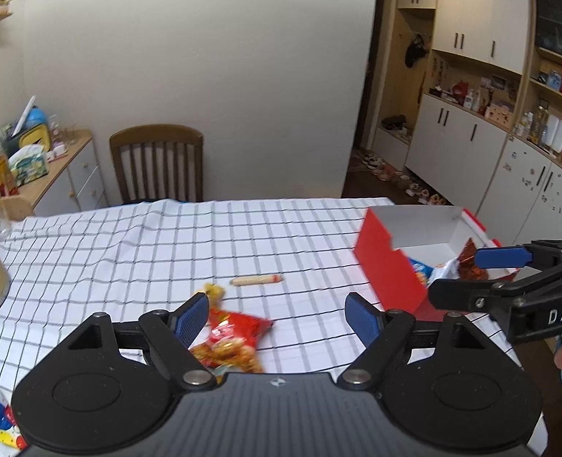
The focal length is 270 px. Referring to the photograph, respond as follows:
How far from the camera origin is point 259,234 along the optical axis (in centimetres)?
55.6

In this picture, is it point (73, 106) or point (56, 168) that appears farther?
point (73, 106)

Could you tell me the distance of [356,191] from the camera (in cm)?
237.7

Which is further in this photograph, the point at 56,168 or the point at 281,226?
the point at 56,168

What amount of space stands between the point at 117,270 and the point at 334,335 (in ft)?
1.288

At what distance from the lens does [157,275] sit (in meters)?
0.436

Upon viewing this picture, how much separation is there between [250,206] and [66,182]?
707 millimetres

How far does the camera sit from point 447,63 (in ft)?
6.381

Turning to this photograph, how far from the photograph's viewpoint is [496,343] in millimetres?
359

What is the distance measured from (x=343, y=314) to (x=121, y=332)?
38.2 centimetres

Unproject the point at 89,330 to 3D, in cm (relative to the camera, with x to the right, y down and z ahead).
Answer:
(-6.7, 3.6, 7.3)

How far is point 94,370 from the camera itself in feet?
0.167

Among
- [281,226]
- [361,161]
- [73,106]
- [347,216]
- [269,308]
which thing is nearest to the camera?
[269,308]

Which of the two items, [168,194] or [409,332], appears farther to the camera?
[168,194]

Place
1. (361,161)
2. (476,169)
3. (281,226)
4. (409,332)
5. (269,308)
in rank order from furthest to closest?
1. (361,161)
2. (476,169)
3. (281,226)
4. (269,308)
5. (409,332)

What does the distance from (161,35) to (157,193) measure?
28.96 inches

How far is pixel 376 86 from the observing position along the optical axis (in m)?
2.714

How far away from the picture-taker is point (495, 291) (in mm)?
107

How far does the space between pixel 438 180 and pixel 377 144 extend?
103.5cm

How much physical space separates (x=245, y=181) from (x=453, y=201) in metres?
1.807

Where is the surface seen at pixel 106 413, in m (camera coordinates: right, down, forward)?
(-0.037, 0.039, 0.039)

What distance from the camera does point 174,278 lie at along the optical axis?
437 millimetres

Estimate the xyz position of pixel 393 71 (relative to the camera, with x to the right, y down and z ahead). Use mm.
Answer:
(1282, -1791, 2539)
